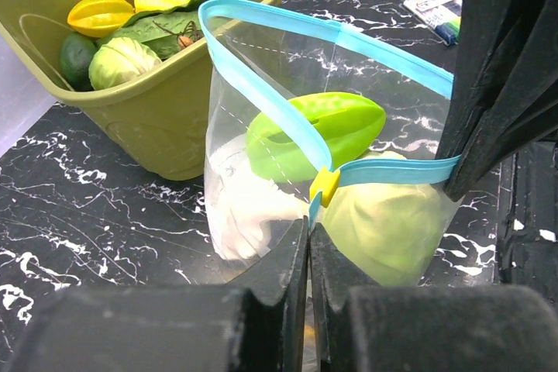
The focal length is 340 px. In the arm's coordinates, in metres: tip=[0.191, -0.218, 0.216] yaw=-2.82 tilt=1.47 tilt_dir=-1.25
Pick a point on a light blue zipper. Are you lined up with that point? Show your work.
Light blue zipper: at (254, 85)
Where the gripper would land if it went straight down: (308, 231)
Error right in the image ≈ -0.024 m
Error up in the image ≈ 0.063 m
Image right, in the arm's axes = (cos(yaw), sin(yaw)) = (cos(-2.82), sin(-2.82)) = (-0.949, -0.316)
Image up, in the arm's axes = (-sin(yaw), cos(yaw)) = (0.316, -0.949)
Move = error right * image right + error up * image up = -0.024 * (-0.949, -0.316) + 0.063 * (0.316, -0.949) = (0.043, -0.052) m
Target = tip + move = (0.191, -0.218) + (0.043, -0.052) = (0.234, -0.270) m
Length of the move = sqrt(0.043^2 + (-0.052)^2) = 0.067 m
Lined up (within 0.02 m)? 0.067 >= 0.02, so no
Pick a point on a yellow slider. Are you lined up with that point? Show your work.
Yellow slider: at (325, 184)
Where the gripper would land if it went straight down: (308, 231)
Error right in the image ≈ 0.009 m
Error up in the image ≈ 0.008 m
Image right, in the arm's axes = (cos(yaw), sin(yaw)) = (cos(-2.82), sin(-2.82)) = (-0.949, -0.316)
Image up, in the arm's axes = (-sin(yaw), cos(yaw)) = (0.316, -0.949)
Move = error right * image right + error up * image up = 0.009 * (-0.949, -0.316) + 0.008 * (0.316, -0.949) = (-0.006, -0.010) m
Target = tip + move = (0.191, -0.218) + (-0.006, -0.010) = (0.185, -0.228) m
Length of the move = sqrt((-0.006)^2 + (-0.010)^2) = 0.012 m
Lined up (within 0.02 m)? 0.012 < 0.02, so yes
